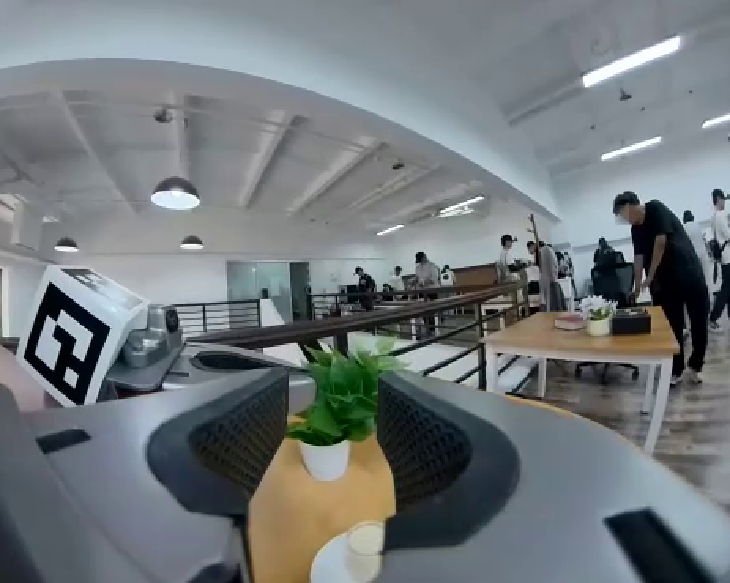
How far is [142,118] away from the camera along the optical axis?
1.922 m

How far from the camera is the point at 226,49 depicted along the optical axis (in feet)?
2.253

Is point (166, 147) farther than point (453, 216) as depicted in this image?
No

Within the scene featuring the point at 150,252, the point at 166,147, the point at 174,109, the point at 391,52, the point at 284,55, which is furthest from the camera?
the point at 150,252

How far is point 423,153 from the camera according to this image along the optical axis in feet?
5.719

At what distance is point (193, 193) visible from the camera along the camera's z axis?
187.0 centimetres

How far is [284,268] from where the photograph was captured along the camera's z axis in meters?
6.283

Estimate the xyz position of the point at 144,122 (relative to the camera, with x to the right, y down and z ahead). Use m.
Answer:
(-3.105, -2.333, 1.993)

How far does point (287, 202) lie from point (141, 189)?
3.734 meters

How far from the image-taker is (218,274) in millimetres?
5504

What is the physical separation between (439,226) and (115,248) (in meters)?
8.444

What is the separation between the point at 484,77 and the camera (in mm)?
2267

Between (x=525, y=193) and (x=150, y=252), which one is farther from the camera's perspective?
(x=150, y=252)

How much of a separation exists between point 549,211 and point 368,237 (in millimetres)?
4484

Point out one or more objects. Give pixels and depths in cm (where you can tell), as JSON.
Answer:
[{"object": "small white pot", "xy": [325, 457], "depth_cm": 40.0}, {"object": "white dish", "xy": [328, 580]}, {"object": "cup", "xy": [366, 538]}]

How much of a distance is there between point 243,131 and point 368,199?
3313 mm

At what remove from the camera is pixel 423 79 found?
1.636 meters

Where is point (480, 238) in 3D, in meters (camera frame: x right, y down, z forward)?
(2.969, -1.285, 5.771)
